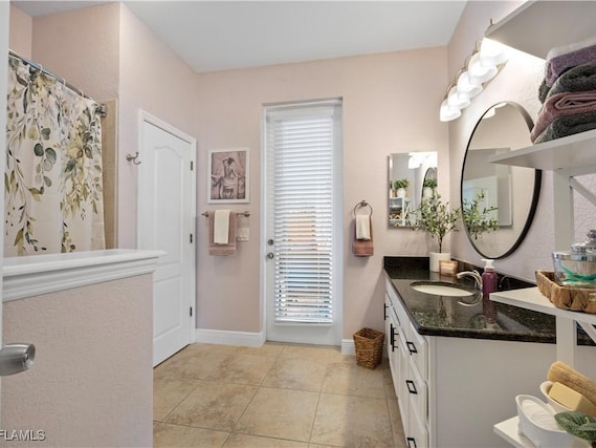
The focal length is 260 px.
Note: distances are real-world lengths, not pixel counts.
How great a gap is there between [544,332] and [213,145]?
2831 mm

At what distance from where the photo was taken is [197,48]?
8.07 feet

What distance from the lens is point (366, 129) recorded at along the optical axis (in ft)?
8.02

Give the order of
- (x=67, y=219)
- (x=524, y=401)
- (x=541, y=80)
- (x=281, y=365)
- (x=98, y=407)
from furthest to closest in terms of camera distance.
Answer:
(x=281, y=365), (x=67, y=219), (x=541, y=80), (x=98, y=407), (x=524, y=401)

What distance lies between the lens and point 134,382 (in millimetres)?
1053

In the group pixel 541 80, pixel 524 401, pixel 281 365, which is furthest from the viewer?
pixel 281 365

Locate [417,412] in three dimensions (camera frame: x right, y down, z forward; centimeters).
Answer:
(50, 79, 108)

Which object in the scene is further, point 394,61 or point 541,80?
point 394,61

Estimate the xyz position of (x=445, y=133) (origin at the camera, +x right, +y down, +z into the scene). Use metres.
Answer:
(1.33, -0.81, 2.31)

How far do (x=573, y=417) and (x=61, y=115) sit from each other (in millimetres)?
2551

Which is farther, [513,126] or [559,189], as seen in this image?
[513,126]

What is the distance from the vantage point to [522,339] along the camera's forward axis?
83 centimetres

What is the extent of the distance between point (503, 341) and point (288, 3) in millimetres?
2368

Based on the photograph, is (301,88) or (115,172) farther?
(301,88)

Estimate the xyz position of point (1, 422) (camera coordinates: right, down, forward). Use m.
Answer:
(-0.71, 0.47, 0.66)

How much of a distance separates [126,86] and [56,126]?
1.95ft

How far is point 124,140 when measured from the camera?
6.57ft

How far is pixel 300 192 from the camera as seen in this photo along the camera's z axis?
267 cm

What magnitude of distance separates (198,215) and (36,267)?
2.12 m

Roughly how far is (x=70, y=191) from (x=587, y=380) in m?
2.43

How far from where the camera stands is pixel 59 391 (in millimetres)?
788

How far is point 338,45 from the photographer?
7.62 feet

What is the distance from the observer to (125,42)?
199 centimetres
